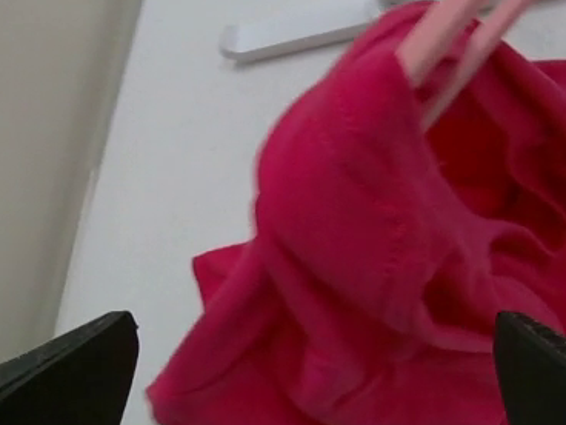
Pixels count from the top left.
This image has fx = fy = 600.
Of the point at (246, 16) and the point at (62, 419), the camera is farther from the point at (246, 16).
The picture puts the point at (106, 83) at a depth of 28 inches.
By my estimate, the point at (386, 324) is 7 inches from the camera.
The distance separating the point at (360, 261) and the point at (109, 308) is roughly 19 inches.
